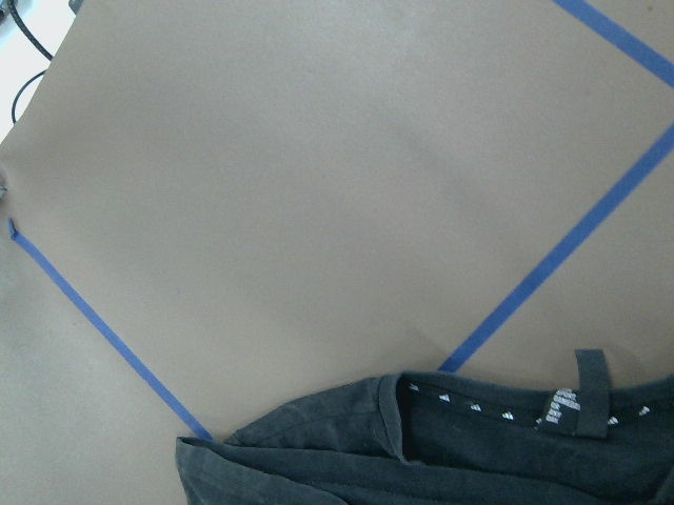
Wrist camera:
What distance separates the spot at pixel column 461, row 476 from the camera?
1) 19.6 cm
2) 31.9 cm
2) 31.9 cm
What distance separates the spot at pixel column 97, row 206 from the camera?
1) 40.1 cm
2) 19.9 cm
1) 40.1 cm
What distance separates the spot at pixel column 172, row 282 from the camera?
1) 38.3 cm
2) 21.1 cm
1) 38.3 cm
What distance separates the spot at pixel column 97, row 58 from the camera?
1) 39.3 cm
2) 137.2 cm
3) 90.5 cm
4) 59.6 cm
1) 39.3 cm
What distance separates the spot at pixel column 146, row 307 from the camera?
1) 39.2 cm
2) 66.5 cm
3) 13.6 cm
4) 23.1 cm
1) 39.2 cm
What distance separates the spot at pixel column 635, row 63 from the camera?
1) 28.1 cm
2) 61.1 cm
1) 28.1 cm
